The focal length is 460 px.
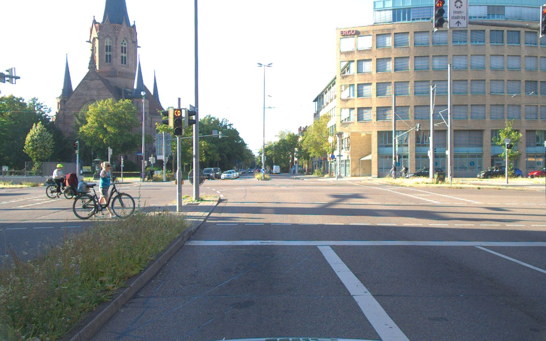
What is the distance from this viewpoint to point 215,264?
7238mm

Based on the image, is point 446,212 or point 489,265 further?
point 446,212

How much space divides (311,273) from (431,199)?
14.7 metres

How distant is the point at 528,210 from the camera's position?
15636mm

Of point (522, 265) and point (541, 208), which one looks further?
point (541, 208)

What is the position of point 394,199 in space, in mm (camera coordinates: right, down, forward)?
(4966, 1298, 19515)

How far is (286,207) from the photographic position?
1647cm

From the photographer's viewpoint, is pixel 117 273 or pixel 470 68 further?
pixel 470 68

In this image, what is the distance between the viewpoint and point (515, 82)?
68.7 meters

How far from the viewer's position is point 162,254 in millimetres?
7242

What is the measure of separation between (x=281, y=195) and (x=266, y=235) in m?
11.9

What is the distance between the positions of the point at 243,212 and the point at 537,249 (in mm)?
8508

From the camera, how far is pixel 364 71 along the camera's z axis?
70.7 m

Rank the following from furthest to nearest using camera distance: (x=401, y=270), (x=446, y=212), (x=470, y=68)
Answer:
1. (x=470, y=68)
2. (x=446, y=212)
3. (x=401, y=270)

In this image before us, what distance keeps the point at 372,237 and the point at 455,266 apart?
2.88m

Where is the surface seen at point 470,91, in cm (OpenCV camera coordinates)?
(2860, -1077, 6813)

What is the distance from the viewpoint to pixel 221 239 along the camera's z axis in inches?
382

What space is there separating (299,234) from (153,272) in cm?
459

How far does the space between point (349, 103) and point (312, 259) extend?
65529 mm

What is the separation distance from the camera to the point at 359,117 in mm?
70943

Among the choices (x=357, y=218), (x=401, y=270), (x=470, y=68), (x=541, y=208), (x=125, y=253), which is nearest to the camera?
(x=125, y=253)

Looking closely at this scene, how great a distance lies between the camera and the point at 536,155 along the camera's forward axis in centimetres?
7289

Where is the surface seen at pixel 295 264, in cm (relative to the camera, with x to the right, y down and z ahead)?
(28, 146, 724)
